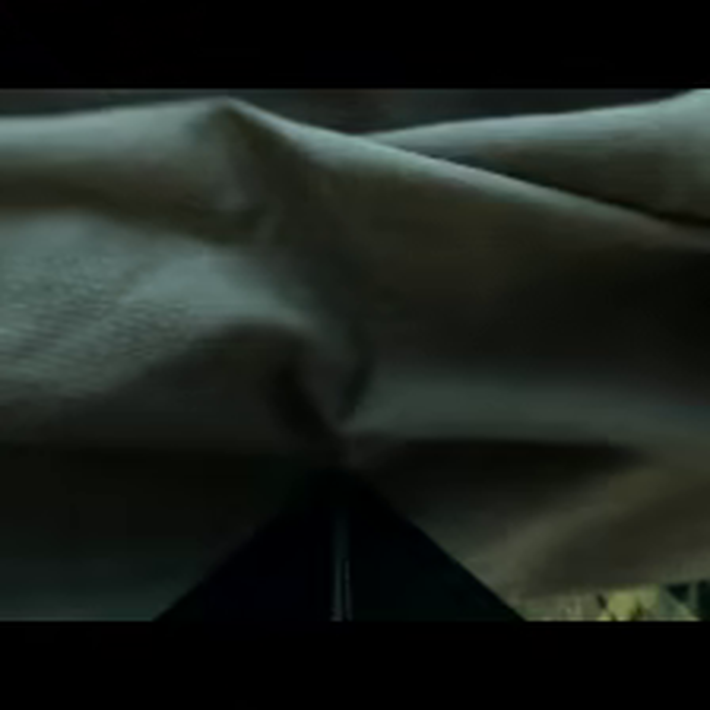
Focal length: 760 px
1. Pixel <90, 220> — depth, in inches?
5.0 inches
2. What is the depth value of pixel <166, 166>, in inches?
4.9 inches
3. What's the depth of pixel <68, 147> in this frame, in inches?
4.9 inches
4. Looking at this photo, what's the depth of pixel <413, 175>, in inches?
5.0 inches
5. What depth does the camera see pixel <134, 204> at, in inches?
5.0 inches
